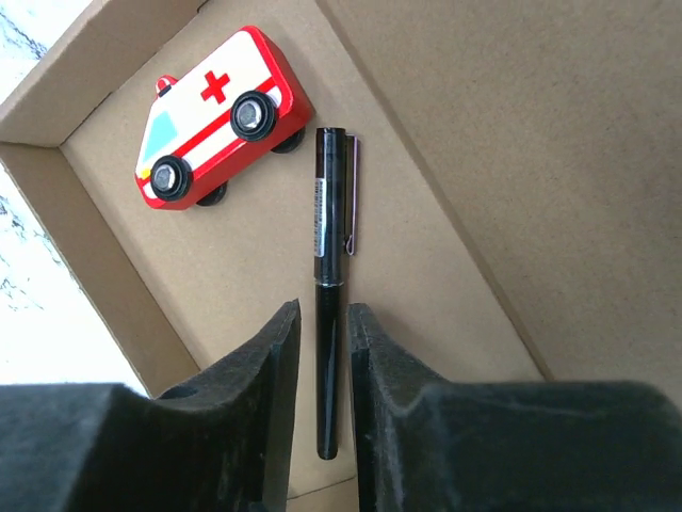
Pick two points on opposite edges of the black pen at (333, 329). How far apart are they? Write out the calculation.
Actual size ~ 13.0 cm
Endpoints: (332, 458), (336, 128)
Size in pixels = sqrt((336 - 332)**2 + (458 - 128)**2) = 330 px
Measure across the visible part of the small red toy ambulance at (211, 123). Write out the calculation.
Actual size ~ 3.7 cm
Endpoints: (184, 77), (240, 171)
Size in pixels = sqrt((240 - 184)**2 + (171 - 77)**2) = 109 px
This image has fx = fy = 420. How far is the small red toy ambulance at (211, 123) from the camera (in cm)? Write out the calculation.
Depth = focal length * actual size / size in pixels = 420 * 3.7 / 109 = 14.3 cm
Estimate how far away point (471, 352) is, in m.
0.156
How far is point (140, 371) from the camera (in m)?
0.162
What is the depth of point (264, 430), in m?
0.076
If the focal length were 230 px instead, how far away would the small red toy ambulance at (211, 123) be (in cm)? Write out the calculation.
Depth = focal length * actual size / size in pixels = 230 * 3.7 / 109 = 7.8 cm
